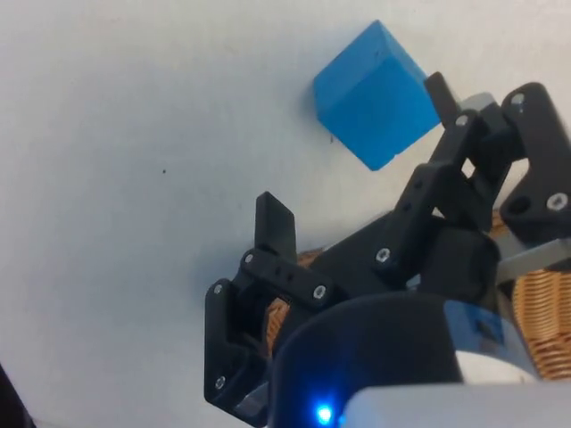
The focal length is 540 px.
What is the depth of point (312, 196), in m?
0.377
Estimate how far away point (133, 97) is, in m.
0.332
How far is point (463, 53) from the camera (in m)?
0.314
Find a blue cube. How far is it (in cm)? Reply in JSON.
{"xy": [373, 102], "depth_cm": 27.5}
